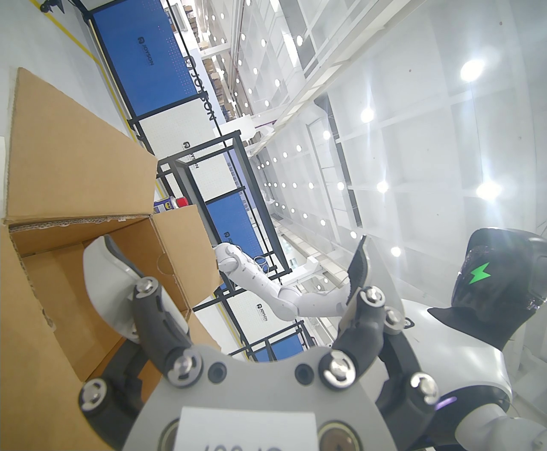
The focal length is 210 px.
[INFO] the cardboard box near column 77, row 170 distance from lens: 20.3 centimetres
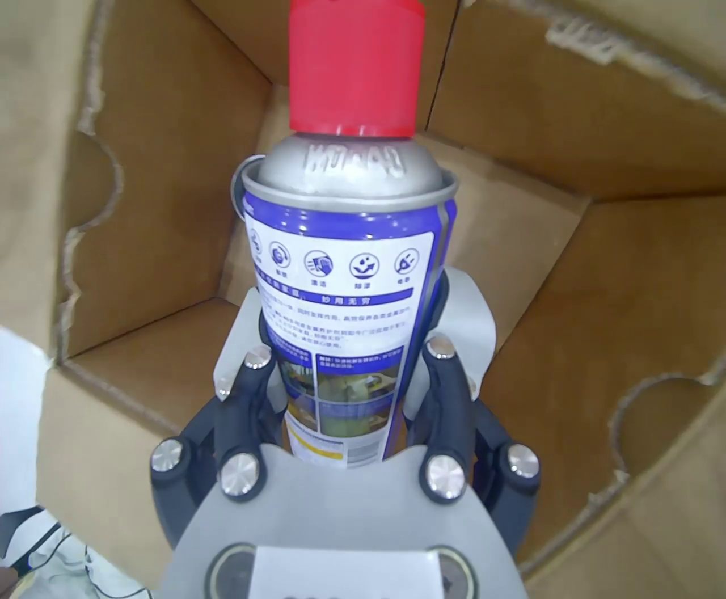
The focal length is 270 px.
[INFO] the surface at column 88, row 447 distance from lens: 15.0 centimetres
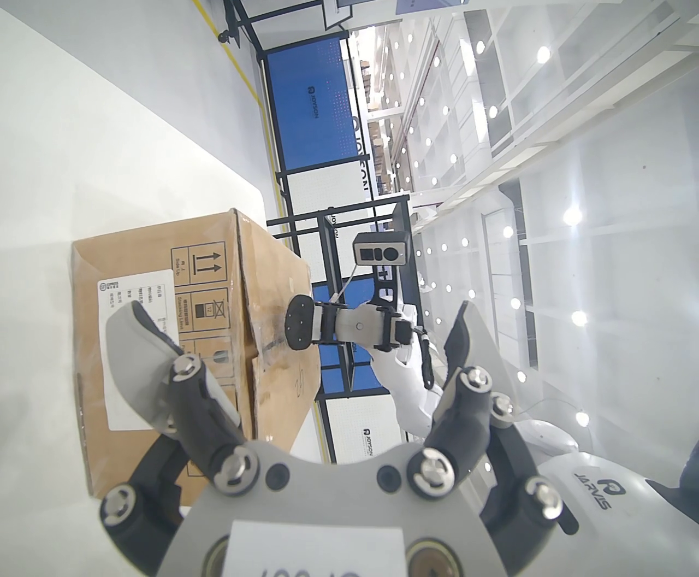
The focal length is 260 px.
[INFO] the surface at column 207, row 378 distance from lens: 7.7 centimetres
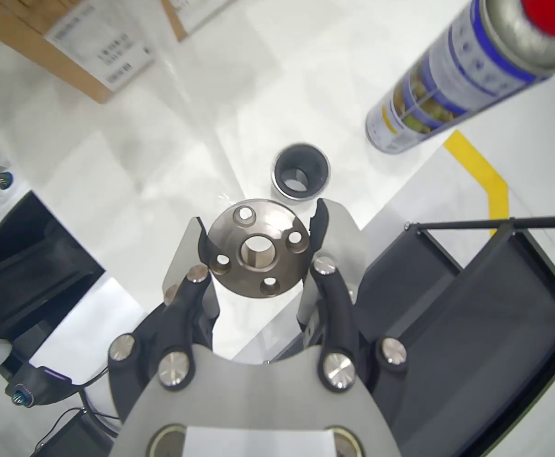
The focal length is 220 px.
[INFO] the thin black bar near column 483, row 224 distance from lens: 53.4 centimetres
